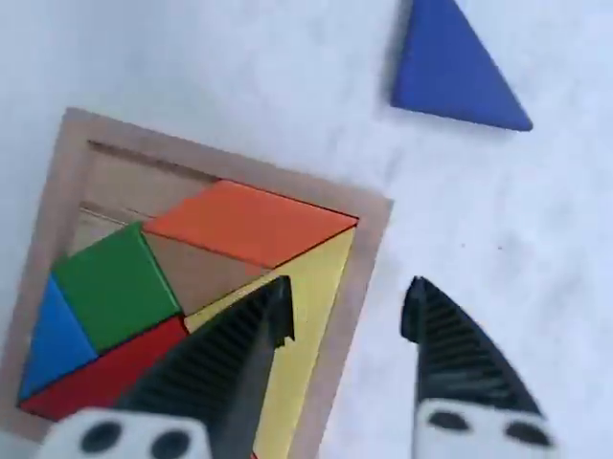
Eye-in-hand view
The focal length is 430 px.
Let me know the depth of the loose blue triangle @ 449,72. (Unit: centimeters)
14.2 centimeters or so.

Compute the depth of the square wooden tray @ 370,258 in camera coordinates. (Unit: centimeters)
It's 14.6 centimeters away.

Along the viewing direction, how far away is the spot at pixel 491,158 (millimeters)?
151 millimeters, roughly.

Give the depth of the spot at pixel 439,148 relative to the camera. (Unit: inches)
Roughly 6.0 inches.

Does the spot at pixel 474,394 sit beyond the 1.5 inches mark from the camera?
Yes.

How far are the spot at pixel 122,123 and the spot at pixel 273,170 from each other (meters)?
I get 0.054 meters.

